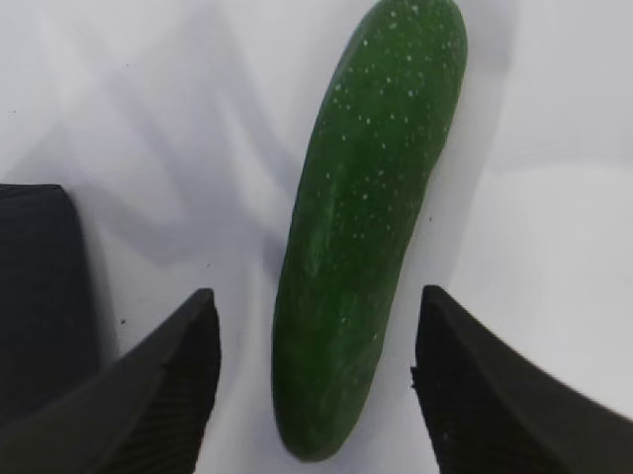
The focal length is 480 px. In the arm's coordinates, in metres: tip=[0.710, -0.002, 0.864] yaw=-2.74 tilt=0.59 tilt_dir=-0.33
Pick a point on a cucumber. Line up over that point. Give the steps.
Cucumber: pixel (366, 227)
Where the gripper would land: (381, 284)
Error right in the image: about -0.003 m
Error up in the image: about 0.020 m
Image right, in the arm's axes = (cos(yaw), sin(yaw)) = (cos(-2.74), sin(-2.74)) = (-0.920, -0.391)
Image up, in the arm's axes = (-sin(yaw), cos(yaw)) = (0.391, -0.920)
Move = error right * image right + error up * image up = -0.003 * (-0.920, -0.391) + 0.020 * (0.391, -0.920) = (0.011, -0.017) m
Target = tip + move = (0.710, -0.002) + (0.011, -0.017) = (0.721, -0.019) m
Length of the move = sqrt(0.011^2 + (-0.017)^2) = 0.02025 m
Lined up already (within 0.02 m)? 0.02025 >= 0.02, so no
